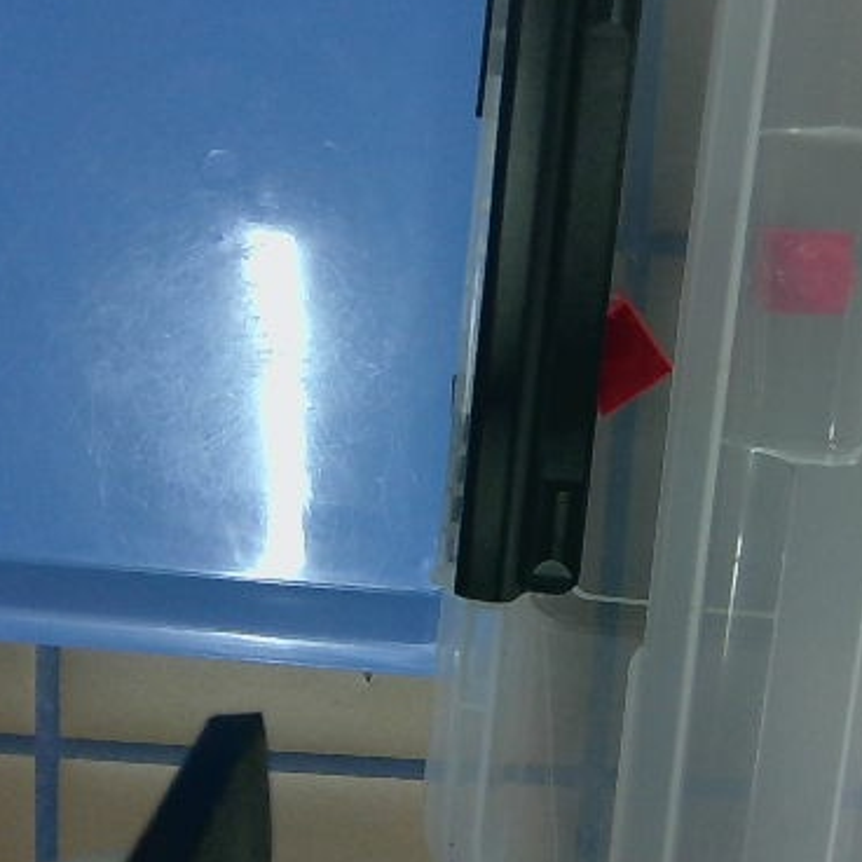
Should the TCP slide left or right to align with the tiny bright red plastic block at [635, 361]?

Right, that's it.

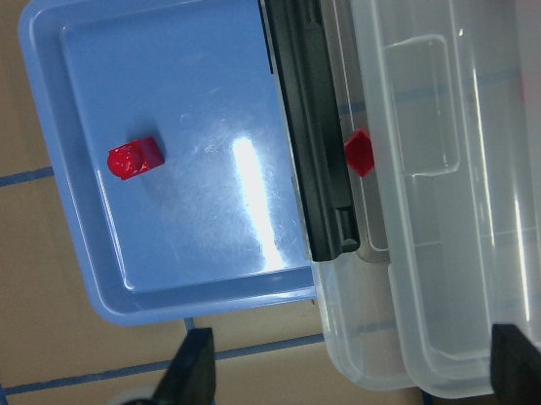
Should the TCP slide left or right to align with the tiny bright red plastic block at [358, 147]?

Right, that's it.

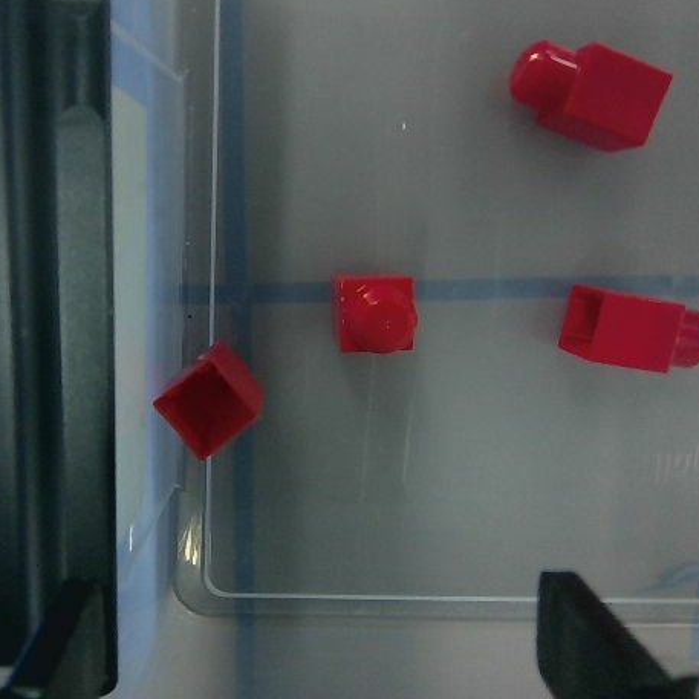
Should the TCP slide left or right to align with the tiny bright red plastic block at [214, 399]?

Left, that's it.

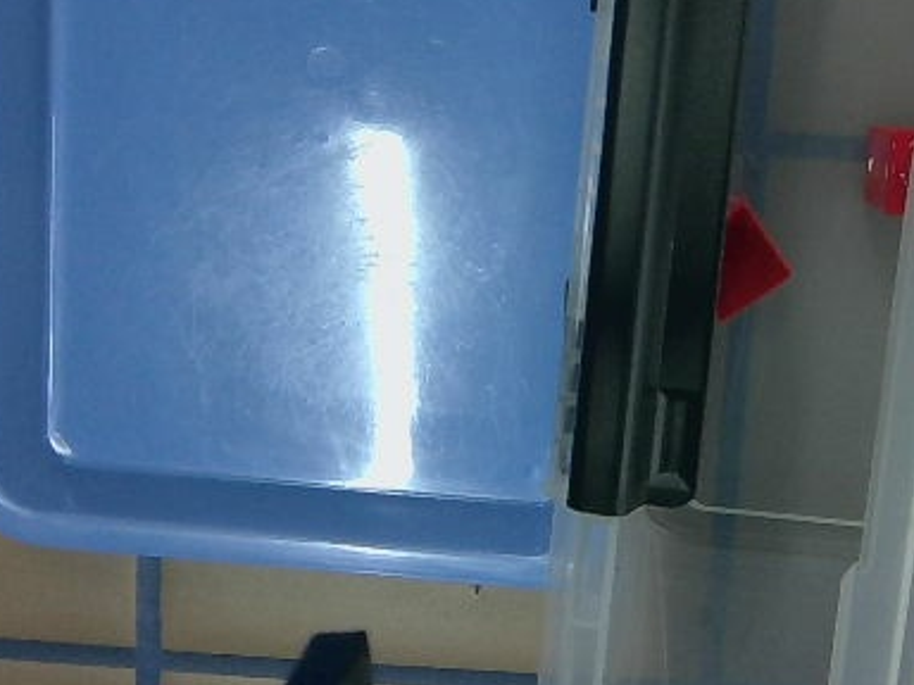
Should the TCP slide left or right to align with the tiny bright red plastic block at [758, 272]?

Right, that's it.

